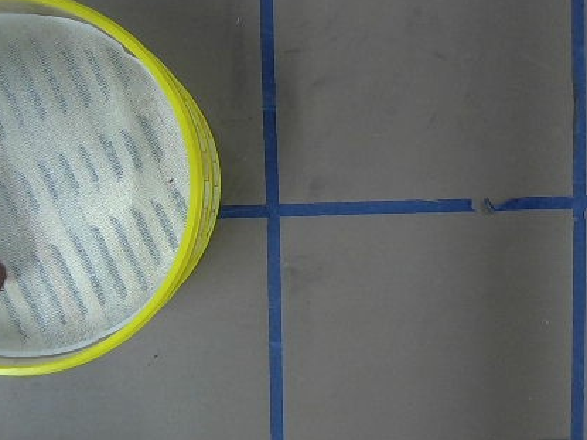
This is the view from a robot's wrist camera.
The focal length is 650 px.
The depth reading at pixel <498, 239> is fifty-one centimetres.
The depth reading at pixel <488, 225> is fifty-one centimetres.
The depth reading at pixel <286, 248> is fifty centimetres.
